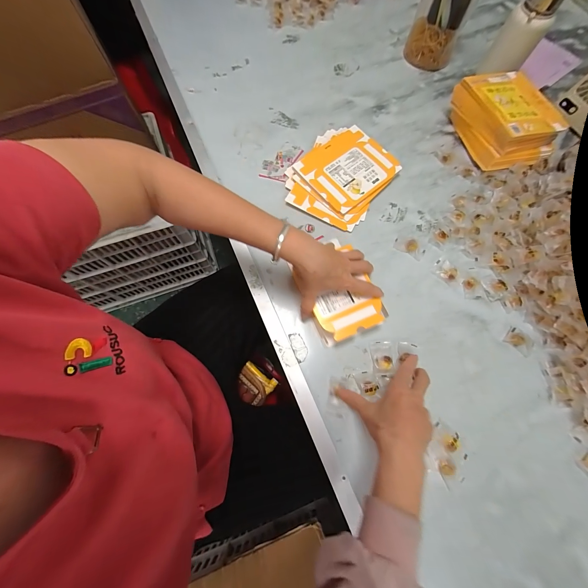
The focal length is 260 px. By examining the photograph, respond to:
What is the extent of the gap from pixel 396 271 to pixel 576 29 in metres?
0.881

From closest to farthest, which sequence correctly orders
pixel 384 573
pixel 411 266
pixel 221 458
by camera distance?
pixel 384 573 → pixel 221 458 → pixel 411 266

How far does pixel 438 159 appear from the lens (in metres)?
0.538

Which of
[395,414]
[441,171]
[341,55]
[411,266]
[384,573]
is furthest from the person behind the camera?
[341,55]

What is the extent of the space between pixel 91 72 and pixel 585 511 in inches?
42.17

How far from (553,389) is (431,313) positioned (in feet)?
0.663

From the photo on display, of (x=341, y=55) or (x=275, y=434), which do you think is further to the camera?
(x=341, y=55)

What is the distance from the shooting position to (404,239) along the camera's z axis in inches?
18.68

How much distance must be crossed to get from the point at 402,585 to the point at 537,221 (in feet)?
1.836

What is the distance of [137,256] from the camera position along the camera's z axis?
829mm

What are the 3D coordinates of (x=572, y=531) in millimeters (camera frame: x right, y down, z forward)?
(362, 309, 337)

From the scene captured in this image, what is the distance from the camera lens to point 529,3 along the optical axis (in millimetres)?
476

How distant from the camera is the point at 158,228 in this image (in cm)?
73.0

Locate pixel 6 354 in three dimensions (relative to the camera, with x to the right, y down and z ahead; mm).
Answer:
(-176, 37, 159)

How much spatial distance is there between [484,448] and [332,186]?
48.3cm

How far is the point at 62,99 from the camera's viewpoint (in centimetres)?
50.8

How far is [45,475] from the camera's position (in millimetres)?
162

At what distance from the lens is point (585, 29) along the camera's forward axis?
67.5 centimetres

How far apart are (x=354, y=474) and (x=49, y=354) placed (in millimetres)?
373

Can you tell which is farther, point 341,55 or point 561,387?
point 341,55

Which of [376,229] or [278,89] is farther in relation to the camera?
[278,89]

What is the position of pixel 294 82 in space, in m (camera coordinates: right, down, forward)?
(0.002, -0.484, 0.594)

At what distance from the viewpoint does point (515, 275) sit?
0.441 meters
